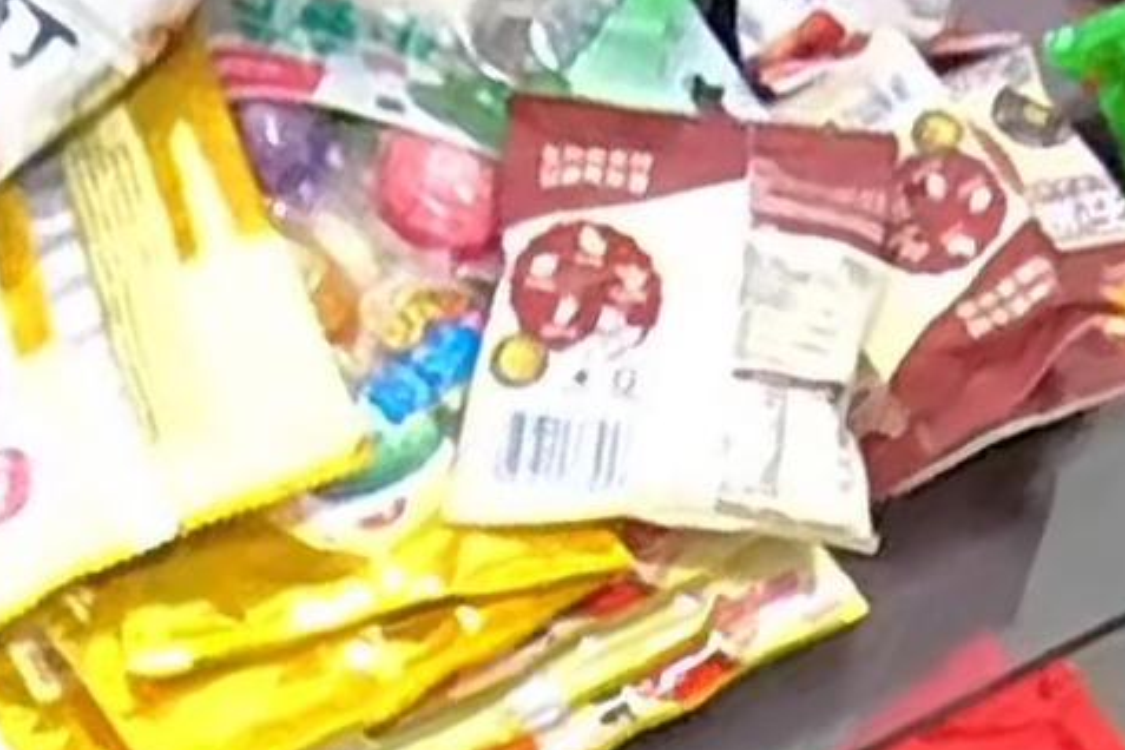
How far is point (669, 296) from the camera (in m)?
0.399
